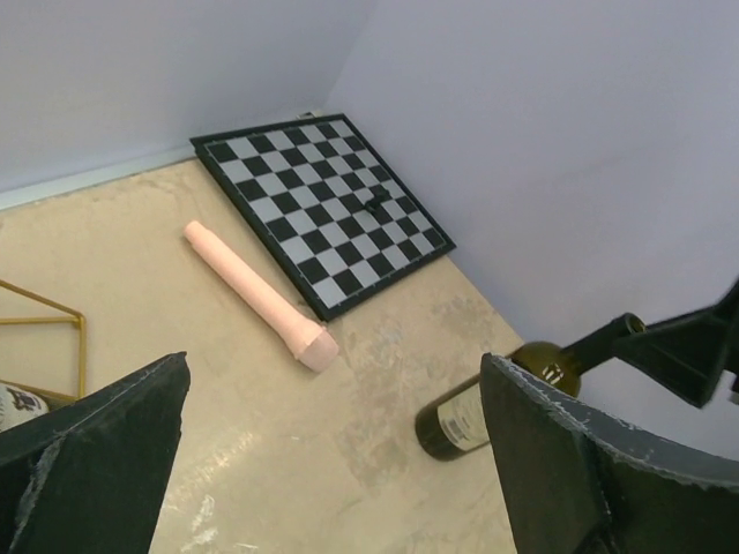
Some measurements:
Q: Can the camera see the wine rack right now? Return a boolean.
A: True
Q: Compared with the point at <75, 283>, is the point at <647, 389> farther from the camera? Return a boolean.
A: True
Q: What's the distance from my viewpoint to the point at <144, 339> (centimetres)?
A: 50.9
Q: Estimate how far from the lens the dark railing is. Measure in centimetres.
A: Not in this picture.
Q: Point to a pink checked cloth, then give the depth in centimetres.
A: Not in frame.
